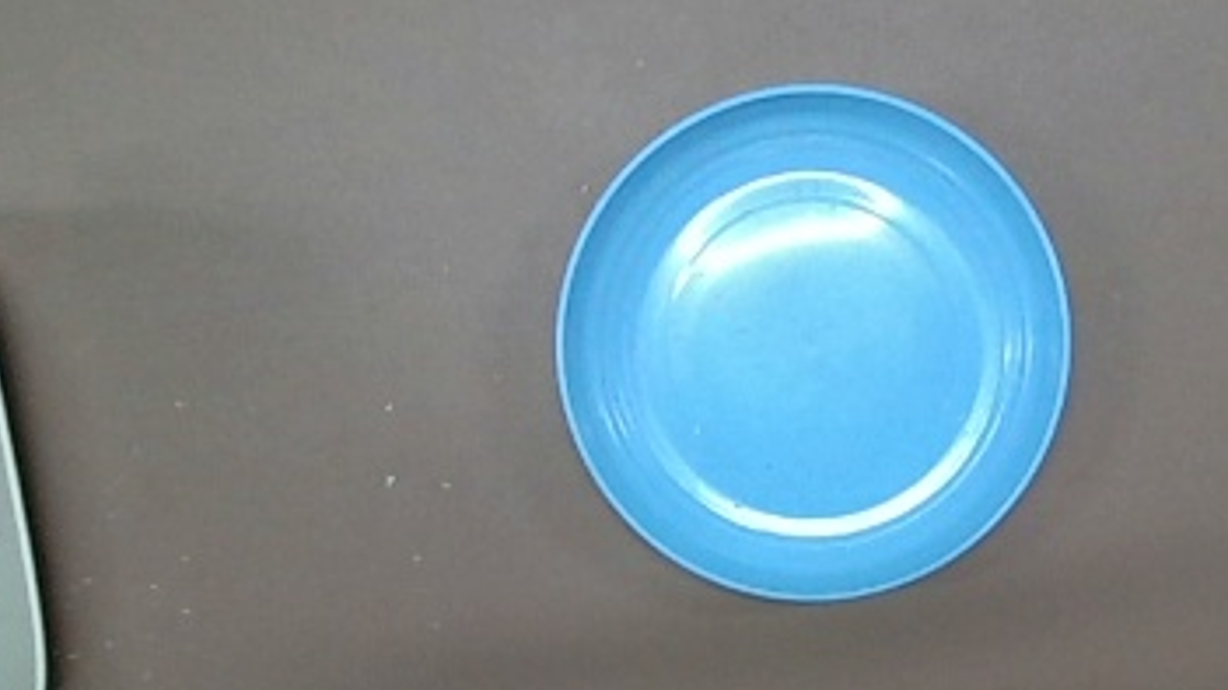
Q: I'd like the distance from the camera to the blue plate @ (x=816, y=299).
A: 540 mm
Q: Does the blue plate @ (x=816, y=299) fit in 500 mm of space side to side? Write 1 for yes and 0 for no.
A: 1
